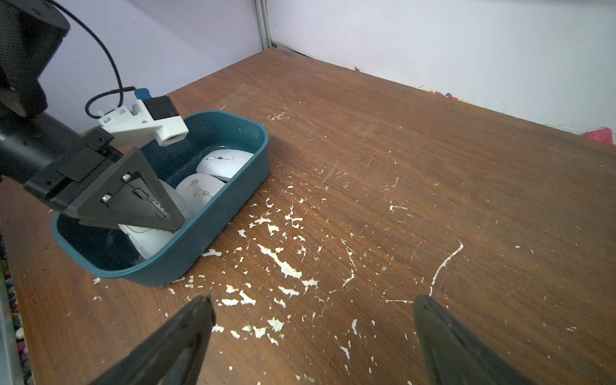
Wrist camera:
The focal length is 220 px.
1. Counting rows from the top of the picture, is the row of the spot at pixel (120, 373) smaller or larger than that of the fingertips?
The row number is larger for the spot at pixel (120, 373).
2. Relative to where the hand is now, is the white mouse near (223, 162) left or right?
Pretty sure it's left.
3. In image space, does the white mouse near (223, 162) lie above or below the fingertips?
In the picture, the white mouse near (223, 162) is above the fingertips.
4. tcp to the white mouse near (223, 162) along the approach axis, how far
Around 9.8 in forward.
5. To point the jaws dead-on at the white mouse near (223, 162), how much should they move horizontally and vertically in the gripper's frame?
Move the gripper 5.1 in left and 1.0 in down.
